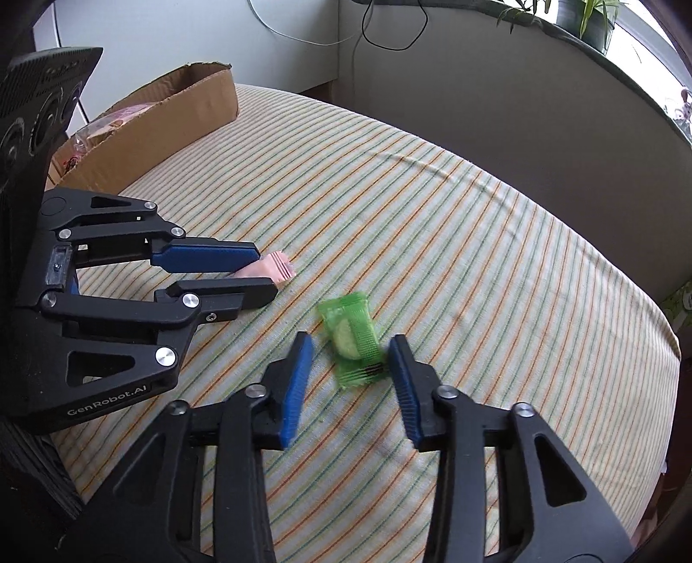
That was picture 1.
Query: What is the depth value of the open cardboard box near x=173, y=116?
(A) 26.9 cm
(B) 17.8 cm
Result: B
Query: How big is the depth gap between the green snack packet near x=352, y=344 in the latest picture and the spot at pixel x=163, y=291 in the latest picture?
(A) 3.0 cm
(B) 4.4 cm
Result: A
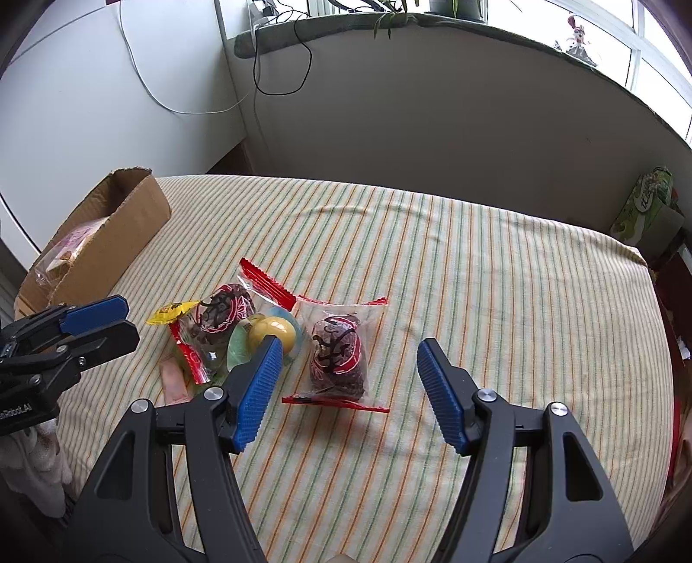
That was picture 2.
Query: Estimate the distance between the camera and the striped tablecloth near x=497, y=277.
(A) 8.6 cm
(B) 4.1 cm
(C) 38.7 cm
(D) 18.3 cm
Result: D
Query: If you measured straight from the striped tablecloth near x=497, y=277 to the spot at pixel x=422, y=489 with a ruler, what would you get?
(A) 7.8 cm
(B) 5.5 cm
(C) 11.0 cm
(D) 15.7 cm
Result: D
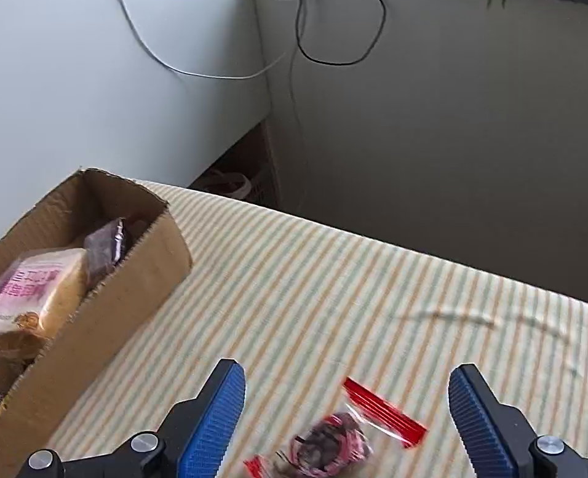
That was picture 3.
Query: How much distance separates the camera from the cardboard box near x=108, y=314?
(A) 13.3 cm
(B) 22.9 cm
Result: B
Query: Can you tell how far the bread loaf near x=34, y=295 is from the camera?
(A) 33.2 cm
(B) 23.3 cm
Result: B
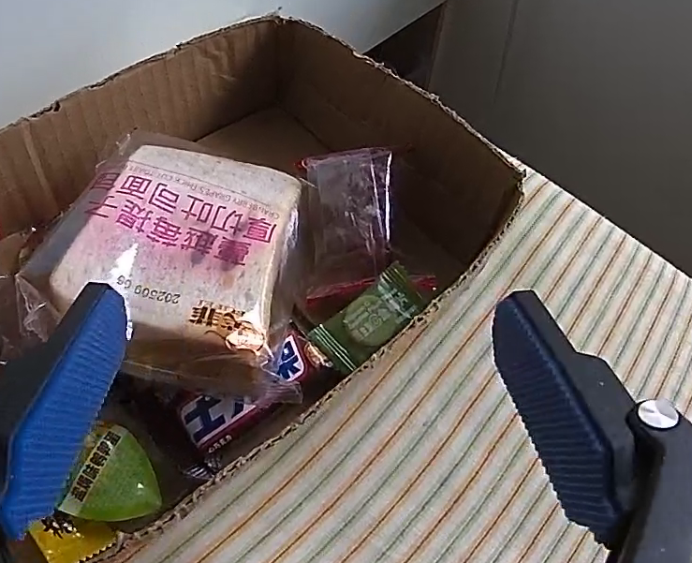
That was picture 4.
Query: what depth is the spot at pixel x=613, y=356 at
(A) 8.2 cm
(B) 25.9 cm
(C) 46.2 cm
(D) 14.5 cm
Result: B
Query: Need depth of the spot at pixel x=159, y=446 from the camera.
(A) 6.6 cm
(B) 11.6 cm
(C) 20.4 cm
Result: C
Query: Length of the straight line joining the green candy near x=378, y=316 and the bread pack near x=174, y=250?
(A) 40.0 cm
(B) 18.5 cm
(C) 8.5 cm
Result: C
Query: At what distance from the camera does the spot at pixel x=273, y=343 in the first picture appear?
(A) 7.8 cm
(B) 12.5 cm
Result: B
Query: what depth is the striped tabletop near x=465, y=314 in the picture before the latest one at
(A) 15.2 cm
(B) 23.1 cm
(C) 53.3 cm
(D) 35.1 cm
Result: B
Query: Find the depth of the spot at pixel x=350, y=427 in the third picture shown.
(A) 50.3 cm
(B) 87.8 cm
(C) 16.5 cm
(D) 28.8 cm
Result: C
